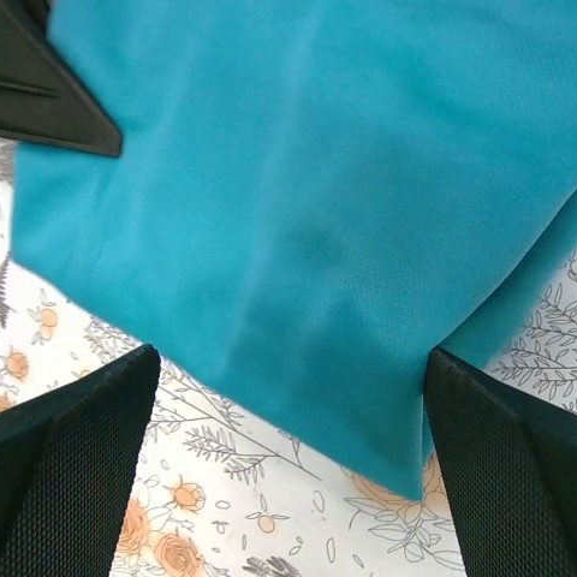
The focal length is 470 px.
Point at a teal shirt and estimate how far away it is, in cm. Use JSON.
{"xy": [333, 180], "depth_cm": 17.7}
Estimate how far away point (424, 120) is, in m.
0.16
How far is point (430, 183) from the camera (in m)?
0.17
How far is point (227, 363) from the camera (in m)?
0.20
